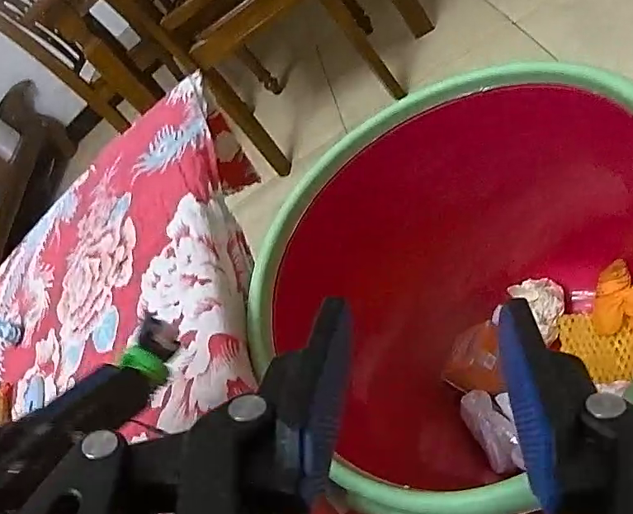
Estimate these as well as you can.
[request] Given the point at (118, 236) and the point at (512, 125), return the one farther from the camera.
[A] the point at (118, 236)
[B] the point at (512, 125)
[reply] A
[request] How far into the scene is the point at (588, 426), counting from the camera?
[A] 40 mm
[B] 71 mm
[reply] B
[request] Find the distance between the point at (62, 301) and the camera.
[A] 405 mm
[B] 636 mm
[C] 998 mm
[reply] A
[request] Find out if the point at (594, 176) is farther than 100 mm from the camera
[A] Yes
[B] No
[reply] A
